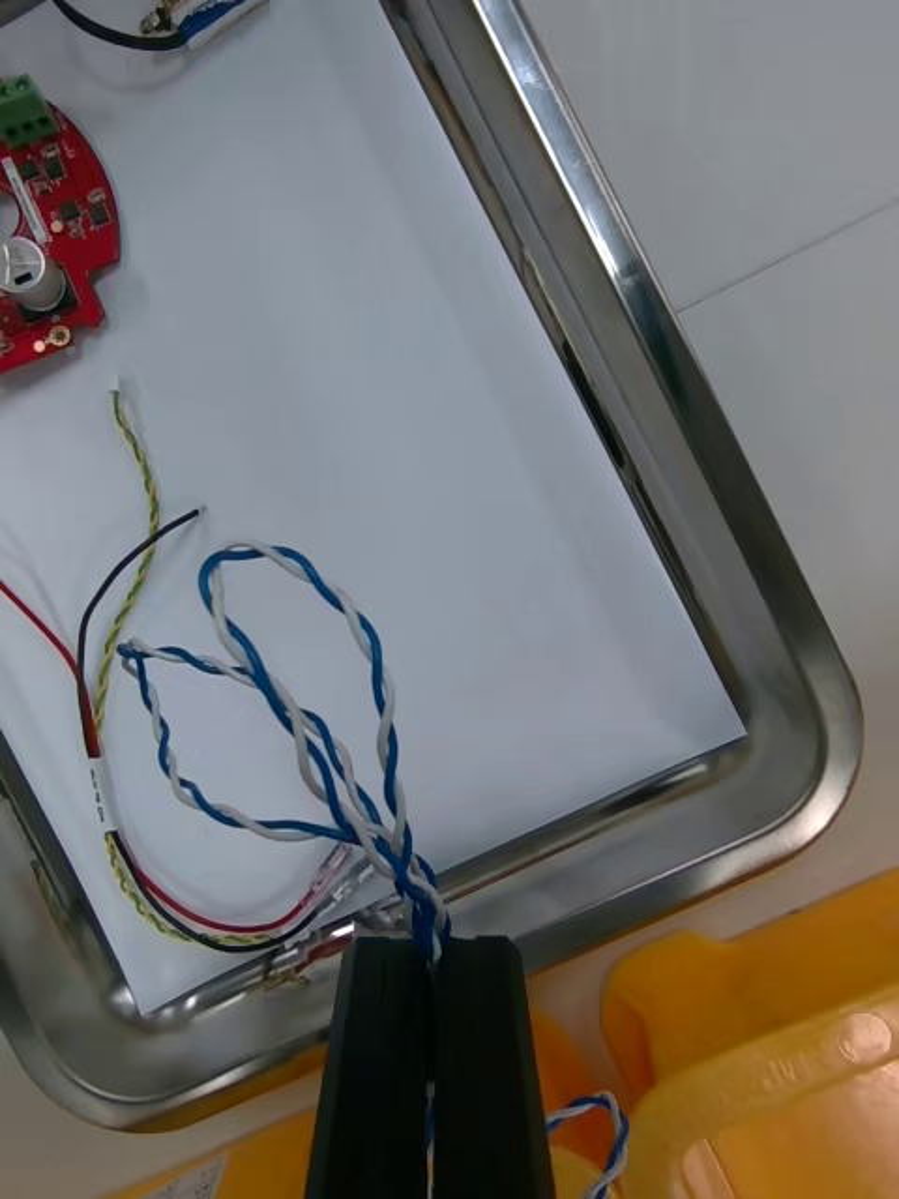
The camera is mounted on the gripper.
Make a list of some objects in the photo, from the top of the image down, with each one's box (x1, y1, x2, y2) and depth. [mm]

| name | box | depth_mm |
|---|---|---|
| metal tray | [0, 0, 862, 1130] | 208 |
| black cable | [52, 0, 187, 52] | 219 |
| white paper sheet | [0, 0, 742, 1010] | 223 |
| red circuit board | [0, 105, 120, 375] | 223 |
| red black wire bundle | [0, 508, 317, 954] | 238 |
| black cable | [109, 832, 317, 955] | 237 |
| yellow plastic bin | [603, 871, 899, 1199] | 164 |
| yellow plastic bin | [109, 1010, 611, 1199] | 218 |

